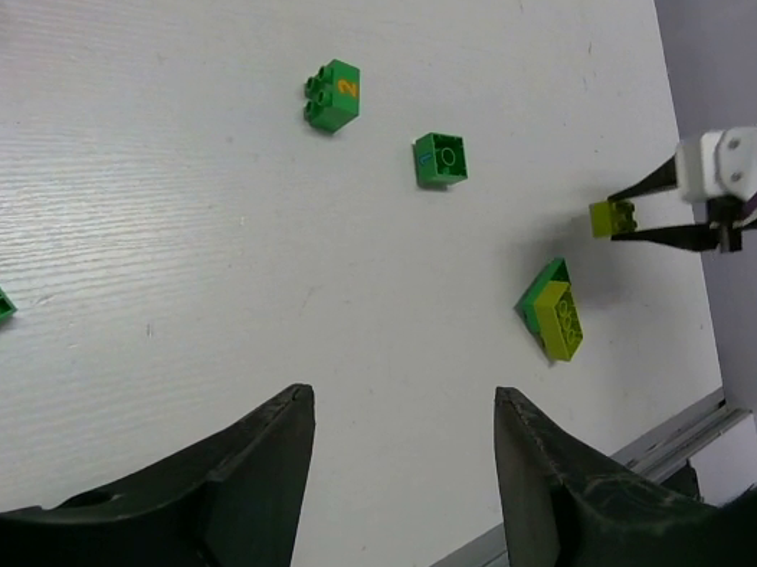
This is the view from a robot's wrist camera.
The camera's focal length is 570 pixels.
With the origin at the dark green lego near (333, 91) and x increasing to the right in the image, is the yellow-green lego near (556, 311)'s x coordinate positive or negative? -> Positive.
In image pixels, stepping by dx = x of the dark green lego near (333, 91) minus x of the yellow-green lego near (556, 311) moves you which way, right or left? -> Left.
